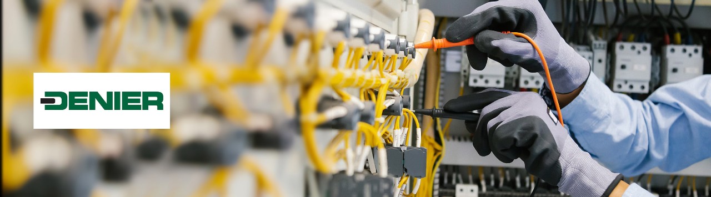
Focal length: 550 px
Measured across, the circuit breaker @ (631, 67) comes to 6.3 cm.
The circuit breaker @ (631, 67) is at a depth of 89.1 cm.
